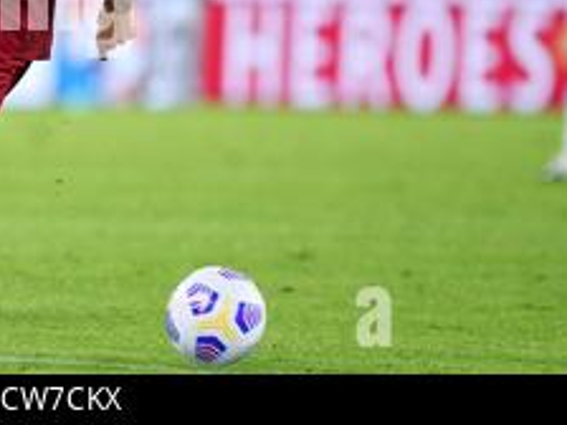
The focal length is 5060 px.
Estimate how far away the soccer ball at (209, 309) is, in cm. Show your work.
Opposite edges: (164, 315), (267, 315)
Physical size: about 30.5 cm
Apparent size = 267 - 164 = 103 px
Distance = focal length * physical size / apparent size = 5060 * 30.5 / 103 = 1498.3 cm
